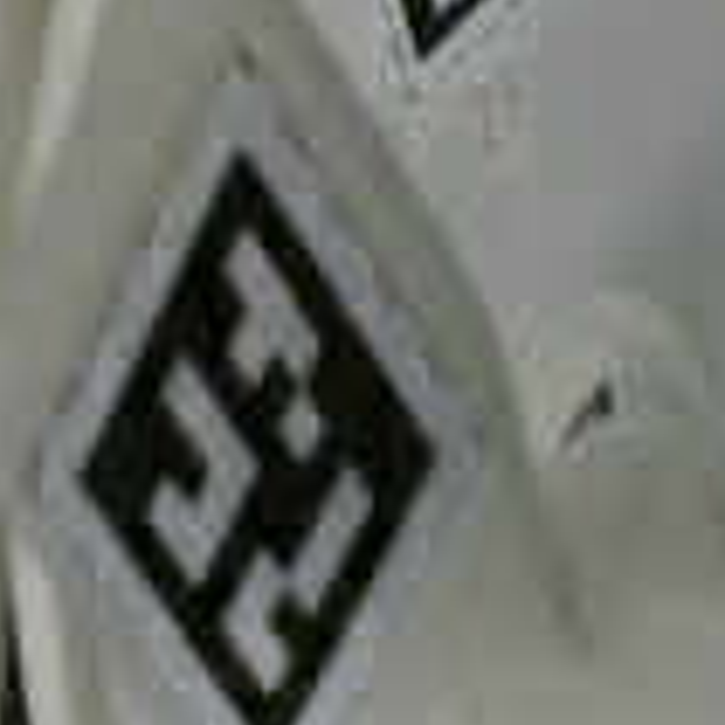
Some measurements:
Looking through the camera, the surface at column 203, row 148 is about 8.2 centimetres away.
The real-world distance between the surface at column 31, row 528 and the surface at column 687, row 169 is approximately 12.3 centimetres.
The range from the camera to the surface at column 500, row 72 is 18.1 centimetres.
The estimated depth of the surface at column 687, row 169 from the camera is 17.8 centimetres.
